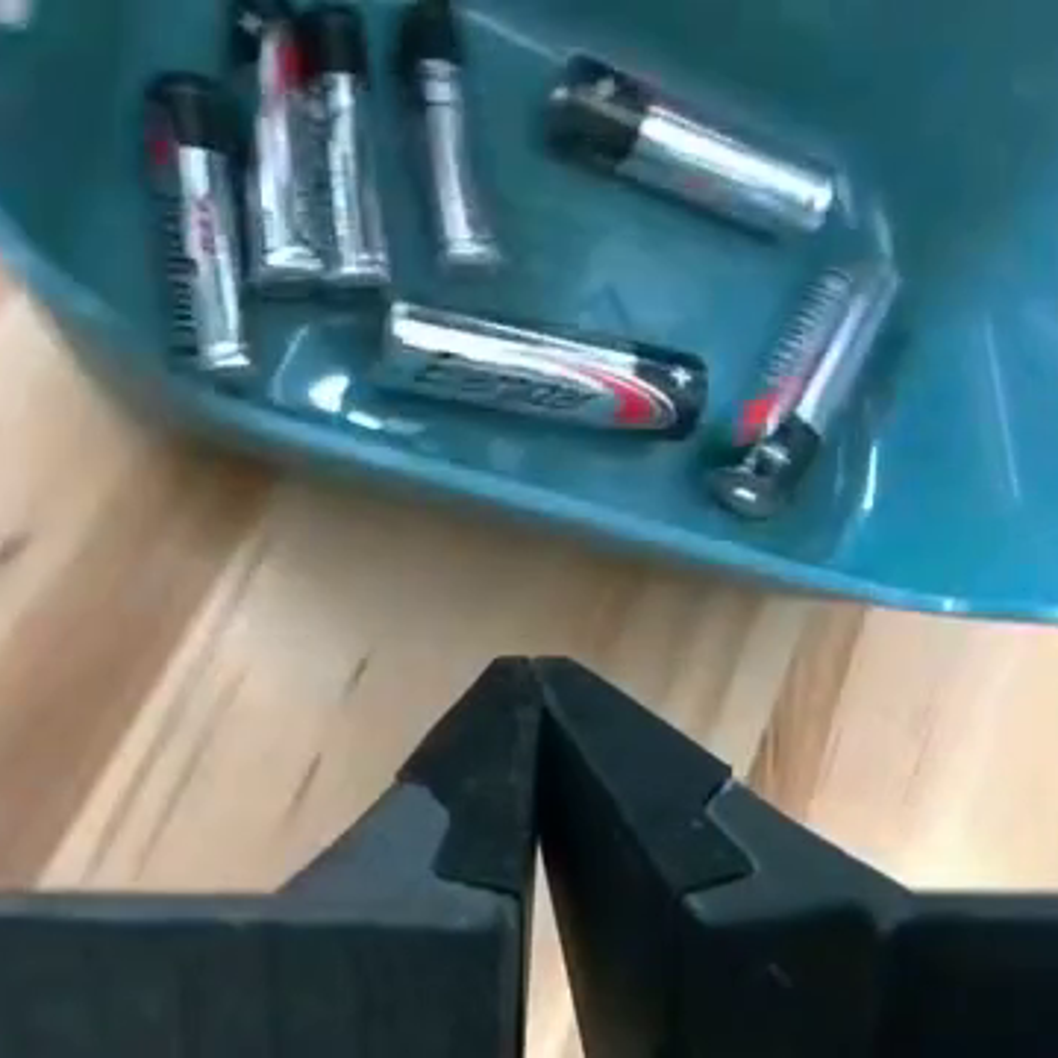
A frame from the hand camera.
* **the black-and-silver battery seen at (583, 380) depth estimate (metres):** 0.140
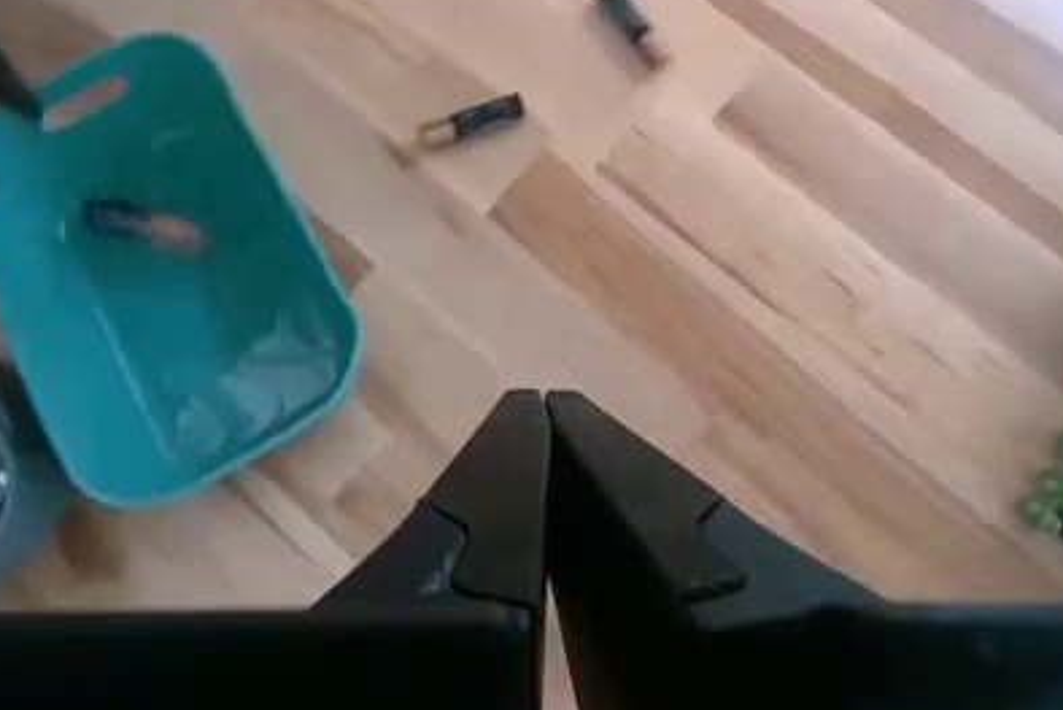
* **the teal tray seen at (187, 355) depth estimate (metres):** 0.344
